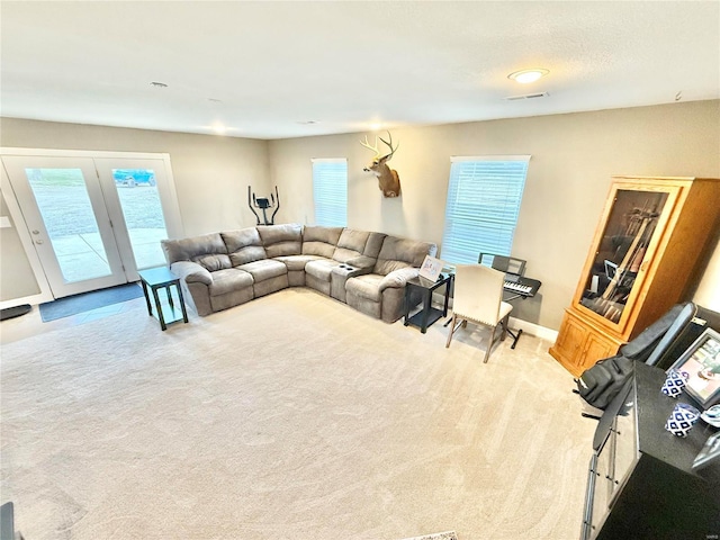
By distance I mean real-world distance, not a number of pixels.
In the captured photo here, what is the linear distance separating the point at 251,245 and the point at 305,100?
2.96 meters

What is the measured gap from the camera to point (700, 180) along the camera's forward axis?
1.93 metres

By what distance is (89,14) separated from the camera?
3.74 feet

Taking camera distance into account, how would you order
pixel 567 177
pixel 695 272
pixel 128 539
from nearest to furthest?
pixel 128 539, pixel 695 272, pixel 567 177

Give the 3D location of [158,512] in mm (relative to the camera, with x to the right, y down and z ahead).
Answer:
(-1153, 1384, 1572)

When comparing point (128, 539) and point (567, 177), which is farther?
point (567, 177)

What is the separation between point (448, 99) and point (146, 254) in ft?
17.2

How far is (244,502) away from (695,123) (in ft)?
13.7

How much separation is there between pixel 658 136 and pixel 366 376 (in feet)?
10.7

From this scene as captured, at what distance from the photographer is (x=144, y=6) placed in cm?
108

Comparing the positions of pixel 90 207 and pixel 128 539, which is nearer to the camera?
pixel 128 539

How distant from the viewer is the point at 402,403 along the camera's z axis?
2330 millimetres

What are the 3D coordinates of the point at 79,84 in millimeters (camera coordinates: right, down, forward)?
(-2140, -1411, 2100)

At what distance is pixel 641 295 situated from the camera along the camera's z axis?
7.11 feet

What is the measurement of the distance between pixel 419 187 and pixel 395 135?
847mm

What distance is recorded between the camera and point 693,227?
206cm

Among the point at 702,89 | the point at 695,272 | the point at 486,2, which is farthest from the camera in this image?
the point at 695,272

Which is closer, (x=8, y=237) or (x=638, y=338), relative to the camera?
(x=638, y=338)

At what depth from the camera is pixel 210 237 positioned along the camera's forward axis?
174 inches

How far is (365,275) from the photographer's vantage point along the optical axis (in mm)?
4219

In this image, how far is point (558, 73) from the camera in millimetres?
1688

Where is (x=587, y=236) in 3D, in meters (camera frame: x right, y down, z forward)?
(2.32, -0.34, 2.80)

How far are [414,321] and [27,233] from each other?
5.31 metres
